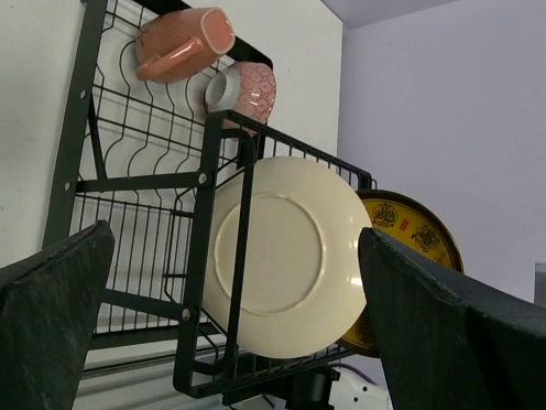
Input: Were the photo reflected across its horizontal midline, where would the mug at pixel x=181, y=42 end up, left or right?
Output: left
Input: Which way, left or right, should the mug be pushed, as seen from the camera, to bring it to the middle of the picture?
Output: right
